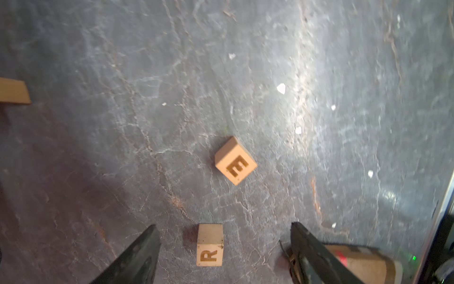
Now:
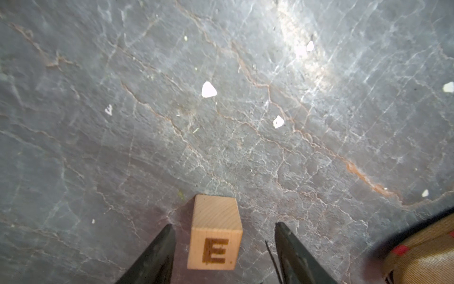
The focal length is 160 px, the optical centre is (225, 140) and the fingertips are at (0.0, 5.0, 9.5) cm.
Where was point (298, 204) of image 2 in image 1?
[276, 183]
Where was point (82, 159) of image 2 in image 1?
[194, 66]
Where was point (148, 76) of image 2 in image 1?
[262, 58]
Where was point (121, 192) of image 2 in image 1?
[197, 100]
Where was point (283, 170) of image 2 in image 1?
[282, 158]
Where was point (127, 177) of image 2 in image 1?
[208, 95]
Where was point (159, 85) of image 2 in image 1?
[263, 66]
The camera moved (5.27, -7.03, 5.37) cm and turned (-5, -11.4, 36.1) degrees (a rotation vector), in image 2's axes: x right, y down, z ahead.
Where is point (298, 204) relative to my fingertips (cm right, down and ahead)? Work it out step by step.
In image 1: (276, 183)
Lens distortion: small
Without the rotation = (276, 183) rotated by (5, 11.4, -36.1) degrees = (324, 121)
Shift in y = 121 − 204 = -83 px
Pixels from centre = 121 − 140 = -19 px
Depth = (focal length × move down − pixels from centre × move ahead) ÷ shift = (160 × (-7.03) − (-19) × 5.37) ÷ (-83) = (-1124.8 − (-102.03)) ÷ (-83) = -1022.77 ÷ (-83) = 12.3 cm
Right of the camera ≈ 5.6 cm
Down from the camera ≈ 4.6 cm
Offset = (right, down, depth) − fingertips = (5.6, 4.6, 12.3) − (0.0, 5.0, 9.5) = (5.6, -0.4, 2.8) cm
Would closing now pinch that exact spot? no
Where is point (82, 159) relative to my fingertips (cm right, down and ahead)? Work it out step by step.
In image 1: (194, 66)
Lens distortion: small
Without the rotation = (194, 66) rotated by (5, 11.4, -36.1) degrees = (182, 76)
Shift in x = 182 − 82 = 100 px
Pixels from centre = 182 − 225 = -43 px
Depth = (focal length × move right − pixels from centre × move ahead) ÷ shift = (160 × 5.27 − (-43) × 5.37) ÷ 100 = (843.2 − (-230.91)) ÷ 100 = 1074.11 ÷ 100 = 10.7 cm
Right of the camera = (x − centre x) × depth ÷ focal length = (82 − 225) × 10.7 ÷ 160 = -9.6 cm
Down from the camera = (y − centre y) × depth ÷ focal length = (159 − 140) × 10.7 ÷ 160 = 1.3 cm
Offset = (right, down, depth) − fingertips = (-9.6, 1.3, 10.7) − (0.0, 5.0, 9.5) = (-9.6, -3.7, 1.2) cm
Would closing now pinch that exact spot? no
